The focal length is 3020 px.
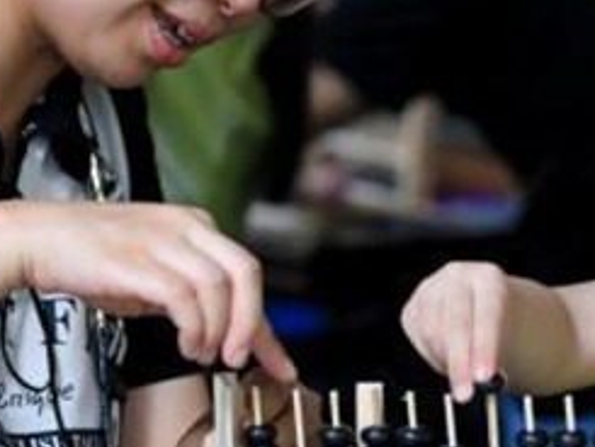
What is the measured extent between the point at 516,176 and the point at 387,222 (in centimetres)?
33

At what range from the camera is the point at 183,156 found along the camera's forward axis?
11.7ft

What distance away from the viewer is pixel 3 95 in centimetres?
237

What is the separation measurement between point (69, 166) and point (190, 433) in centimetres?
27

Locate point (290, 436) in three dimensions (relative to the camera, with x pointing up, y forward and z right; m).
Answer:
(-0.16, 2.25, -0.01)

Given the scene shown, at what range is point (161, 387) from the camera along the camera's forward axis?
2.54m

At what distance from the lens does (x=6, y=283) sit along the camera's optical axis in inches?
77.4

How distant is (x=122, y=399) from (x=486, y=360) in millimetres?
483

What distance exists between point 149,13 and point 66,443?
36 centimetres

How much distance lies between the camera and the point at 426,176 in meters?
5.03

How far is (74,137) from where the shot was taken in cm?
245

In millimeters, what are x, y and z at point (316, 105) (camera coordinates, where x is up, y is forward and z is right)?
(193, 4944, 32)

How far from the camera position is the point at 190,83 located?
3571mm

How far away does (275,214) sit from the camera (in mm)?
4664

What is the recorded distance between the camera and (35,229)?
1958mm

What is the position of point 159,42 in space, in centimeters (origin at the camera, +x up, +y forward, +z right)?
(14, 226, -10)
